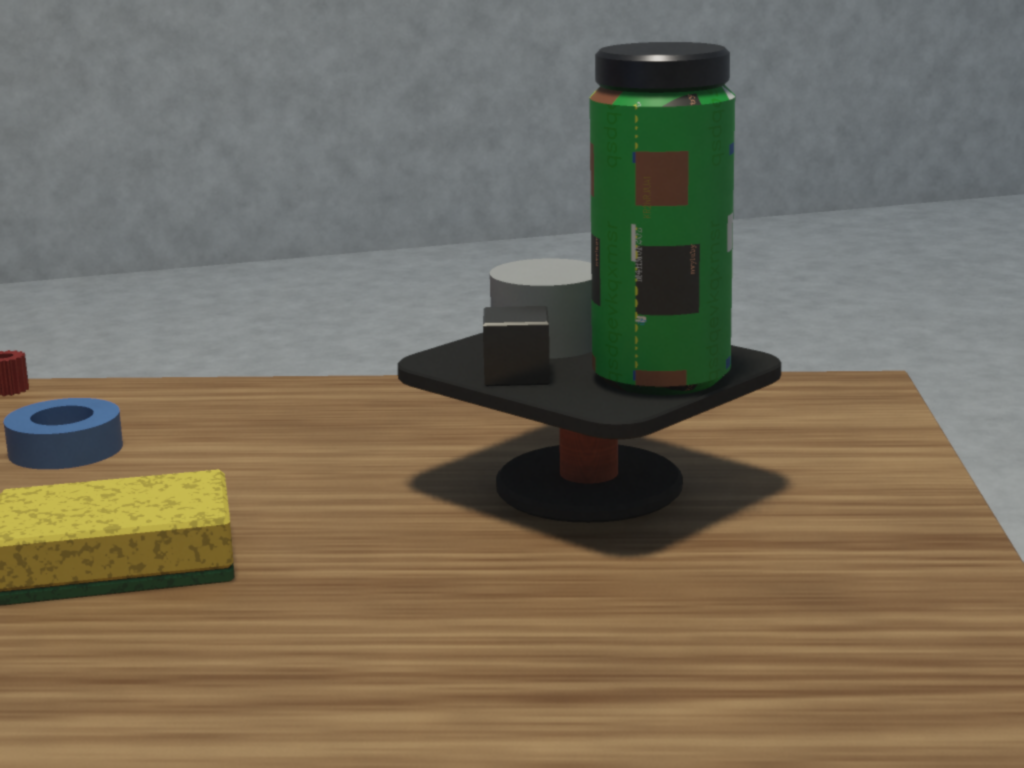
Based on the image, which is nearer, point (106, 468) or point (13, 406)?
point (106, 468)

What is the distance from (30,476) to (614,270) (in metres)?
0.322

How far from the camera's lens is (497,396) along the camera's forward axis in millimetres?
720

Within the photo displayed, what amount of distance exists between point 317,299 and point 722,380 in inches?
118.08

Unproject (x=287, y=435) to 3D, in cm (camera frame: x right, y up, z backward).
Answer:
(-11.9, -2.7, -86.9)

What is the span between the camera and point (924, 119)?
4457 millimetres

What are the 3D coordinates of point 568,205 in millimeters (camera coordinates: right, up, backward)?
(146, 460, -4237)

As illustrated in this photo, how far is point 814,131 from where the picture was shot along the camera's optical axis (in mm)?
4374

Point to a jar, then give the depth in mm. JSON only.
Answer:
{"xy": [662, 216], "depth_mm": 684}

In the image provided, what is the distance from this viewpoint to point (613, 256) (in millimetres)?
698

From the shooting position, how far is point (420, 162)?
13.432ft

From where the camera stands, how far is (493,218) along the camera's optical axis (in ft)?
13.746

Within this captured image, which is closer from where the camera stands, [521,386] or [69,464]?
[521,386]

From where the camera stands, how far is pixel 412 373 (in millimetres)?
756

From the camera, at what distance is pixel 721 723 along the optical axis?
56.9cm

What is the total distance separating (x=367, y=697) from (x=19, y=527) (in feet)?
0.600

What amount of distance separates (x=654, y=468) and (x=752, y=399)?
14.1 cm

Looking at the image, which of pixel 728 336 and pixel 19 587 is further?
pixel 728 336
